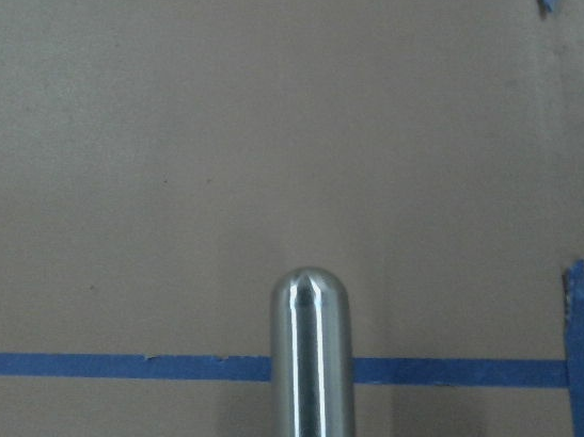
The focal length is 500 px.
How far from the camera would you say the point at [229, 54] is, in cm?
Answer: 23.6 cm.
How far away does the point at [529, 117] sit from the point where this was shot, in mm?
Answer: 202 mm.
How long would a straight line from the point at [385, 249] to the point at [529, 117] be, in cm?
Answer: 7.8 cm.
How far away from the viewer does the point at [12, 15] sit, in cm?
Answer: 26.9 cm.
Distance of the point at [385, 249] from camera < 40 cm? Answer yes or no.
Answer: Yes.
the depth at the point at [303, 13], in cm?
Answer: 23.4 cm.
